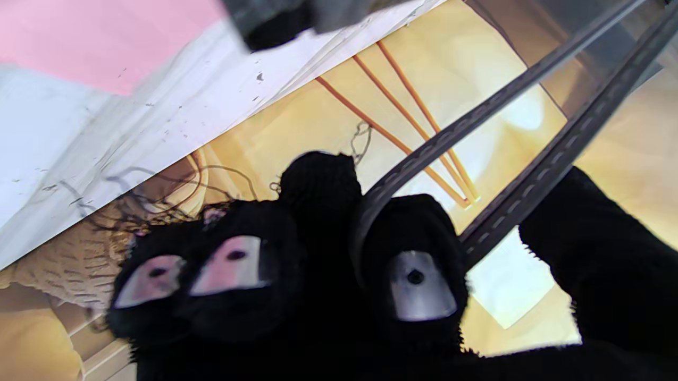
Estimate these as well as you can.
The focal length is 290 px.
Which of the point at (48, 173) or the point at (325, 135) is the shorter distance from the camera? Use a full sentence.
Between the point at (48, 173) and the point at (325, 135), the lens is nearest to the point at (48, 173).

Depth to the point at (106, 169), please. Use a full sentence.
From the look of it, the point at (106, 169) is 362 mm from the camera.

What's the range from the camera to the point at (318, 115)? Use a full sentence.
From the viewpoint of this photo, the point at (318, 115) is 531 mm away.

